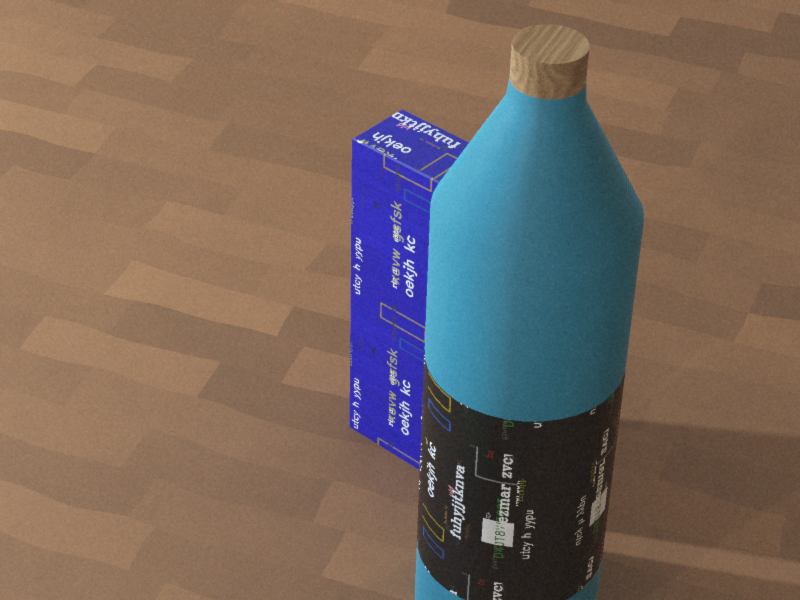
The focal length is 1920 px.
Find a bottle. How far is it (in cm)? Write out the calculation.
Pixel: (526, 340)
Edges: (426, 309), (631, 318)
Span in pixels = √((631 − 426)² + (318 − 309)²) = 205 px
Real span ≈ 8.6 cm
Depth = focal length × real span / span in pixels = 1920 × 8.6 / 205 = 80.5 cm
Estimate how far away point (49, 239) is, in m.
1.156
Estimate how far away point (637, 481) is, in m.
1.001
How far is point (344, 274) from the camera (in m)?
1.136
